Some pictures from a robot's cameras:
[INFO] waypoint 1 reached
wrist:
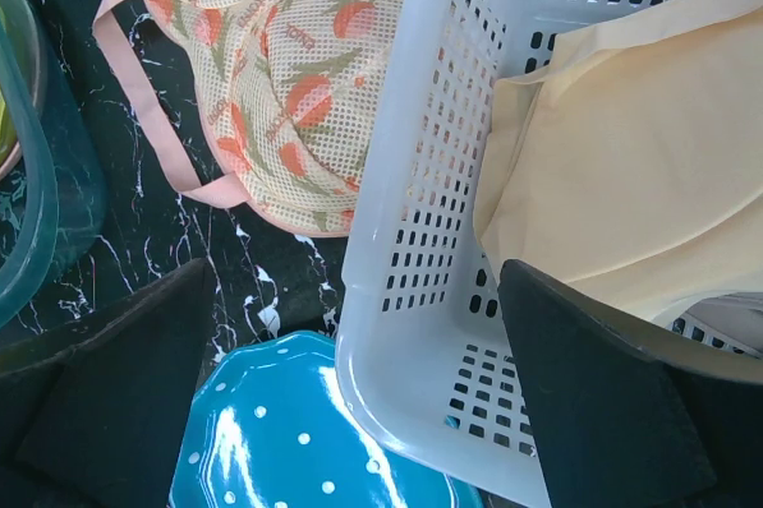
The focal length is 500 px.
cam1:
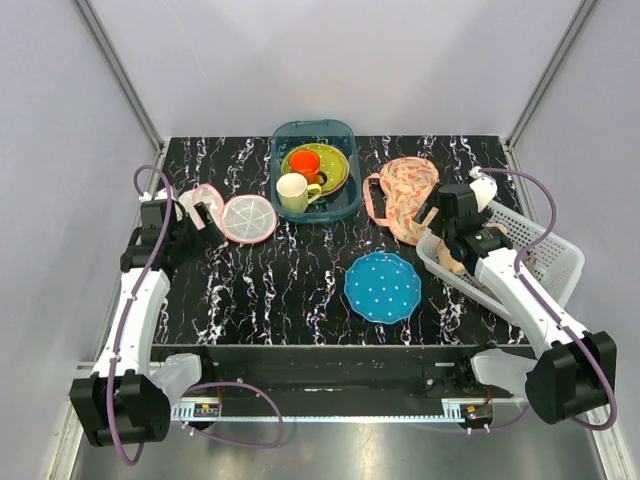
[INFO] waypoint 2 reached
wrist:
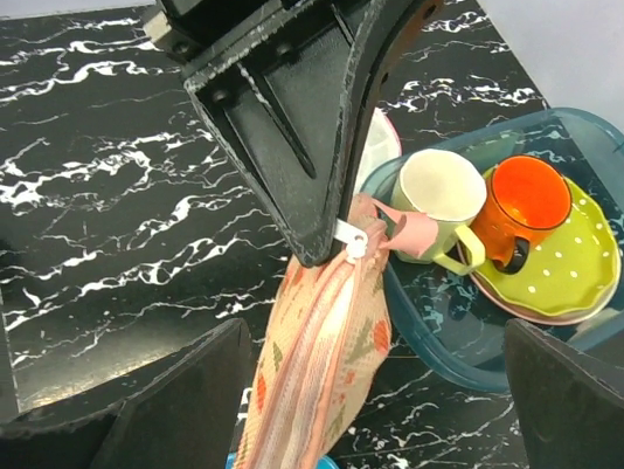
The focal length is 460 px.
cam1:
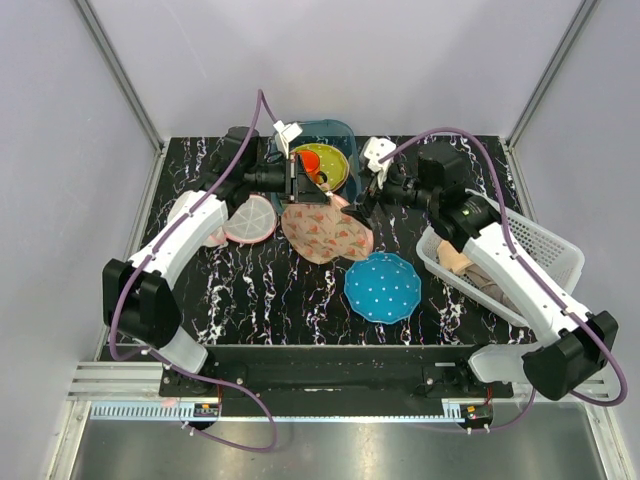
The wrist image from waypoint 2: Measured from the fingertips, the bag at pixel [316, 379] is 4 centimetres away.
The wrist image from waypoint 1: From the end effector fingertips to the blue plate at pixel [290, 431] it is 21 centimetres.
